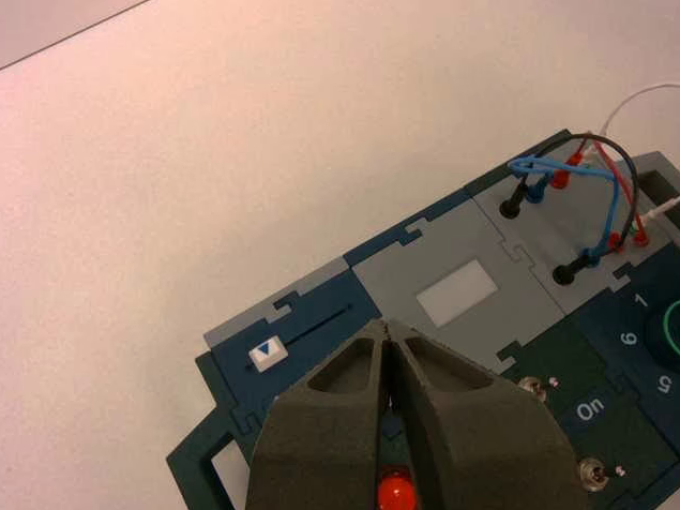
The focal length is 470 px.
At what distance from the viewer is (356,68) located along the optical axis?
467 mm

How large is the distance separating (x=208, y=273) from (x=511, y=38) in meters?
0.392

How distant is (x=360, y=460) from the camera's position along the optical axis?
7.0cm

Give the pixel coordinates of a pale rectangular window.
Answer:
(455, 293)

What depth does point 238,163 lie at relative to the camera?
1.393 feet

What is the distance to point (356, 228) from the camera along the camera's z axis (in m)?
0.401

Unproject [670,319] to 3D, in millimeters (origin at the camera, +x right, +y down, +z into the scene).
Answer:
(195, 38, 264)

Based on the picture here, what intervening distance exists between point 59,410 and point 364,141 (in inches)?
13.02

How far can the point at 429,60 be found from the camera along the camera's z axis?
1.547 feet

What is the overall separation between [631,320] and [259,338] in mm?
232

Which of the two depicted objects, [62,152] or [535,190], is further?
[62,152]

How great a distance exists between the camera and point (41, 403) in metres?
0.347

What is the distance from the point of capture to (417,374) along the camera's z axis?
0.331 feet

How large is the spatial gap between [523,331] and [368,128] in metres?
0.245

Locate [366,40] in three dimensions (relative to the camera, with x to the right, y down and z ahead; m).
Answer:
(0.028, -0.223, 0.481)

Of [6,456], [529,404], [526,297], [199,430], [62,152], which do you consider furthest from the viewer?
[62,152]

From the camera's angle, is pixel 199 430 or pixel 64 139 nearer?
pixel 199 430

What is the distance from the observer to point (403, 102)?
451 mm
